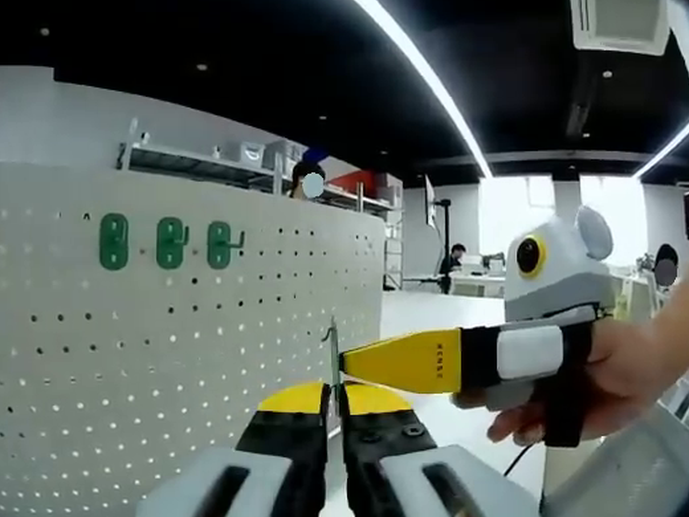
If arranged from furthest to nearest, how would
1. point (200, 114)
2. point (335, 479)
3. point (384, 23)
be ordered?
point (200, 114), point (384, 23), point (335, 479)

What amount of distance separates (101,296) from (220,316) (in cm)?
11.9

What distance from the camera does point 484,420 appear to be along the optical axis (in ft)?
1.374

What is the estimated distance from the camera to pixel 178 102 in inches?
85.11

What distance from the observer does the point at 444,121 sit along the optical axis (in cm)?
332.9

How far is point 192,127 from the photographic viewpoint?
7.740 ft

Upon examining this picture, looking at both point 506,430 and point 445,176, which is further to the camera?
point 445,176

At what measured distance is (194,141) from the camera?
2.394 meters

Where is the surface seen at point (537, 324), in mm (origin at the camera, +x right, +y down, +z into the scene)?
(85, 29, 100)

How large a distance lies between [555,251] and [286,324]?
0.284 meters

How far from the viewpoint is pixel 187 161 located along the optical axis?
6.666 ft

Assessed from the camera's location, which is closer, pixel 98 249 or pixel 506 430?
pixel 506 430

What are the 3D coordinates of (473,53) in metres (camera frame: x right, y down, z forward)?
(1.276, -1.936, 1.942)

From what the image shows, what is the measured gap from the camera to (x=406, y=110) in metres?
3.123

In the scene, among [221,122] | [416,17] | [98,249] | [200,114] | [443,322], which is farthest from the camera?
[221,122]

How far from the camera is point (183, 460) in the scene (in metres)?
0.201

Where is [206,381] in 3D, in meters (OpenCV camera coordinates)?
(-0.135, 0.123, 0.234)

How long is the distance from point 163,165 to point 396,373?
2652 millimetres

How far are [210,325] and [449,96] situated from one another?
288.5 cm

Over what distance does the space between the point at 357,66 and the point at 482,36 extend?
1.286m

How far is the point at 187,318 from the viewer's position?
22.2cm

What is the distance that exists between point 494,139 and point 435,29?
2.552 metres

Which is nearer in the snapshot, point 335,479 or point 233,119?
point 335,479
